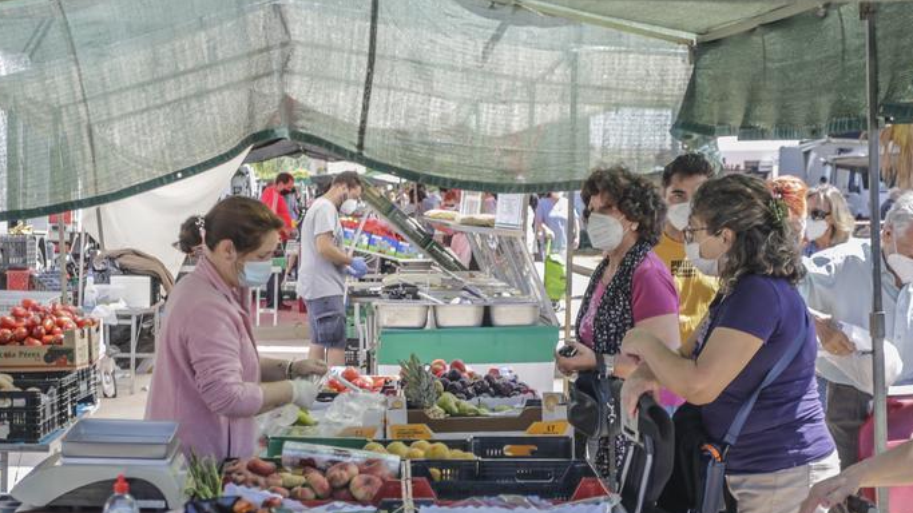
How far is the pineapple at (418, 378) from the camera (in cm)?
717.2
